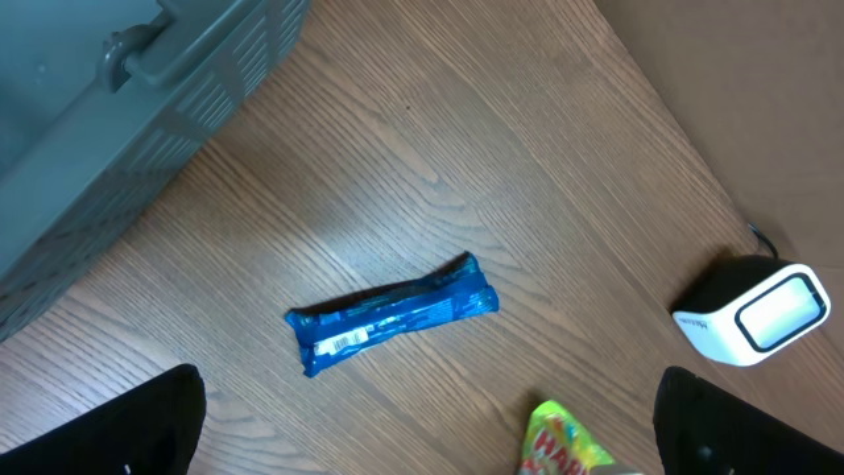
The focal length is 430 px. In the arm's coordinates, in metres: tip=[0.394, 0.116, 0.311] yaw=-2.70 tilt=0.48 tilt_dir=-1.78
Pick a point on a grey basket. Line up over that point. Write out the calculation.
Grey basket: pixel (89, 164)
Going straight down, the gripper lands at: (321, 246)
Gap right in the image ≈ -0.100 m
Gap up in the image ≈ 0.055 m
Image right, in the arm's axes = (cos(yaw), sin(yaw)) = (cos(-2.70), sin(-2.70)) = (-0.904, -0.427)
Image up, in the arm's axes = (-sin(yaw), cos(yaw)) = (0.427, -0.904)
Move = gap right × image right + gap up × image up = -0.100 × (-0.904, -0.427) + 0.055 × (0.427, -0.904) = (0.114, -0.007) m
Goal = tip + move = (0.394, 0.116) + (0.114, -0.007) = (0.508, 0.109) m
Distance to move = √(0.114² + (-0.007)²) = 0.114 m
Lined up to begin with (within 0.02 m)? 0.114 ≥ 0.02, so no
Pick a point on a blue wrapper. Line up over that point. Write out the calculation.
Blue wrapper: pixel (450, 296)
Going straight down, the gripper lands at: (321, 246)
Gap right in the image ≈ 0.116 m
Gap up in the image ≈ -0.045 m
Image right, in the arm's axes = (cos(yaw), sin(yaw)) = (cos(-2.70), sin(-2.70)) = (-0.904, -0.427)
Image up, in the arm's axes = (-sin(yaw), cos(yaw)) = (0.427, -0.904)
Move = gap right × image right + gap up × image up = 0.116 × (-0.904, -0.427) + (-0.045) × (0.427, -0.904) = (-0.124, -0.009) m
Goal = tip + move = (0.394, 0.116) + (-0.124, -0.009) = (0.270, 0.107) m
Distance to move = √((-0.124)² + (-0.009)²) = 0.124 m
Lined up to begin with (within 0.02 m)? 0.124 ≥ 0.02, so no
